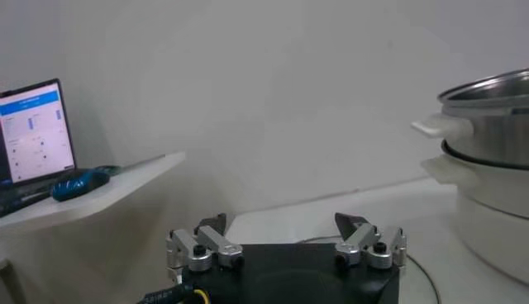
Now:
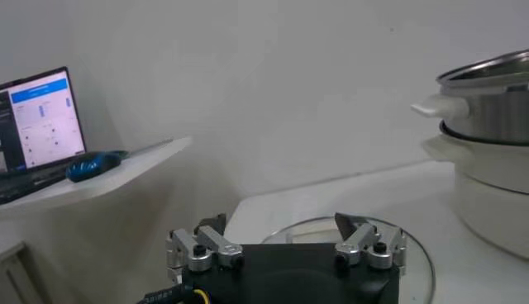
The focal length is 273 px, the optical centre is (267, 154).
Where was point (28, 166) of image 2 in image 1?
[14, 180]
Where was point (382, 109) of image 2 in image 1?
[380, 125]
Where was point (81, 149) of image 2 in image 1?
[70, 163]
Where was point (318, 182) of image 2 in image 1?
[315, 198]
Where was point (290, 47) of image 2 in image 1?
[287, 62]
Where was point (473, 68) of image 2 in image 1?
[474, 86]
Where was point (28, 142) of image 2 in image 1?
[15, 155]
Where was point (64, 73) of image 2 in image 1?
[55, 85]
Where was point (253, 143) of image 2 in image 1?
[248, 158]
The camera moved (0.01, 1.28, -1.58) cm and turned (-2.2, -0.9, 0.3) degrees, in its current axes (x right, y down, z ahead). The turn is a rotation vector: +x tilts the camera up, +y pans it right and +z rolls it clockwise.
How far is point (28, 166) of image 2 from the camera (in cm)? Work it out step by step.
Match in image 1: (14, 180)
Lens distortion: small
Corrected for the turn = (14, 180) rotated by (2.2, 0.9, -0.3) degrees = (23, 170)
Parallax in x = 23 - 28 = -5 px, too small to triangulate
Depth by eye ≈ 72.9 cm
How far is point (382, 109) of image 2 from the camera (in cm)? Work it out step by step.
Match in image 1: (380, 125)
Lens distortion: small
Corrected for the turn = (380, 125) rotated by (2.2, 0.9, -0.3) degrees = (385, 114)
Parallax in y = 114 - 109 = 5 px, too small to triangulate
Depth by eye ≈ 65.5 cm
